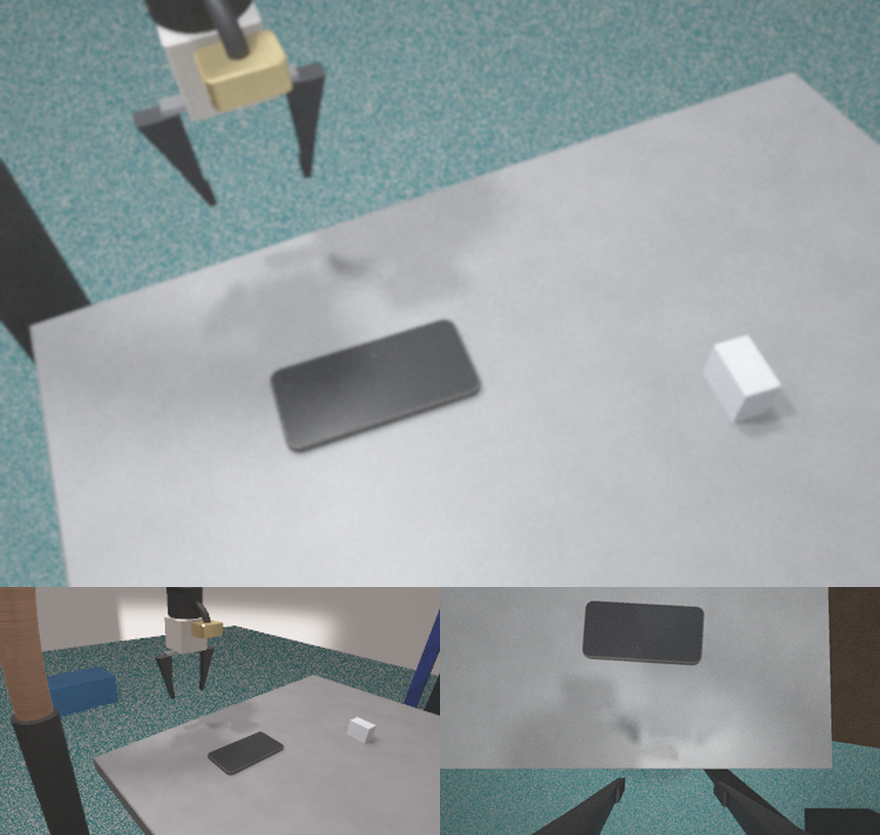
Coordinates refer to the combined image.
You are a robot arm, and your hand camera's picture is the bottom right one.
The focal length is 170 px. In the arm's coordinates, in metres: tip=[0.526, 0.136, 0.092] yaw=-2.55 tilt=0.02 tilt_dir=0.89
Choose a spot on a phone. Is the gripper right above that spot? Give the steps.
Phone: at (644, 632)
Spot straight below the gripper: (666, 758)
Gap right in the picture: about -0.034 m
Gap up in the picture: about 0.153 m
Picture right, in the arm's axes = (cos(yaw), sin(yaw)) = (cos(-2.55), sin(-2.55)) = (-0.830, -0.558)
Picture up, in the arm's axes = (-sin(yaw), cos(yaw)) = (0.558, -0.830)
Move = gap right * picture right + gap up * picture up = -0.034 * (-0.830, -0.558) + 0.153 * (0.558, -0.830) = (0.114, -0.108) m
Goal = tip + move = (0.526, 0.136) + (0.114, -0.108) = (0.640, 0.028) m
Length of the move = sqrt(0.114^2 + (-0.108)^2) = 0.157 m
Lined up (within 0.02 m)? 0.157 >= 0.02, so no
